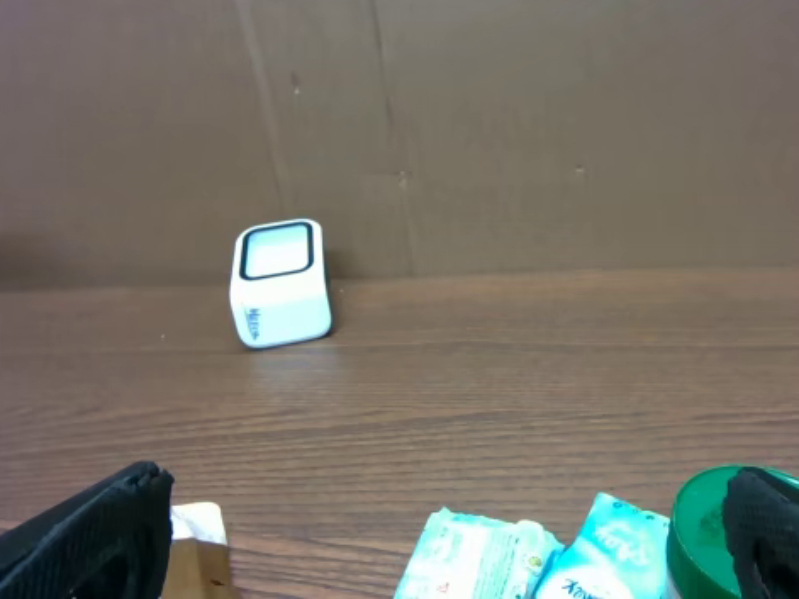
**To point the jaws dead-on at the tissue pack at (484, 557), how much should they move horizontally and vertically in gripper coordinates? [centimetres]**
1.0 right / 15.7 down

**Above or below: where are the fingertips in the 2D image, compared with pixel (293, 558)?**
Above

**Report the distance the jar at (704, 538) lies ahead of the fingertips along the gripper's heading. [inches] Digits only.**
2.5

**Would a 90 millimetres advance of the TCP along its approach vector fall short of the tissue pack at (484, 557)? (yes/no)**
Yes

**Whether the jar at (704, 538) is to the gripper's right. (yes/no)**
Yes

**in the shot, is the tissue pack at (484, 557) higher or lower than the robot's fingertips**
Lower

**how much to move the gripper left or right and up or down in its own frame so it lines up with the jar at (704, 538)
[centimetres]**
8.2 right / 8.3 down

